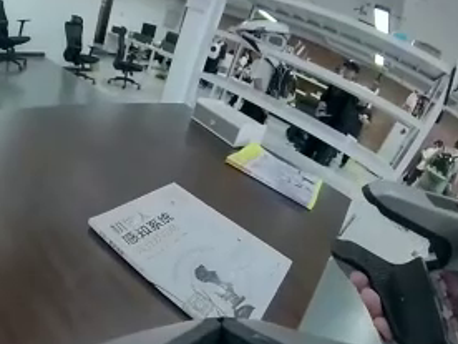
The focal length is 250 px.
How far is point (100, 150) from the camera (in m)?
0.52
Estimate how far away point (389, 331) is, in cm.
16.1
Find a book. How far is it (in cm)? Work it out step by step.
Location: (183, 245)
Edge pixels: (118, 206), (268, 307)
Span in pixels = √((268 - 118)² + (307 - 206)²) = 181 px
Real span ≈ 27.4 cm
Distance from the camera = focal length × real span / span in pixels = 250 × 27.4 / 181 = 37.8 cm
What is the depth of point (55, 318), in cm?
22.3
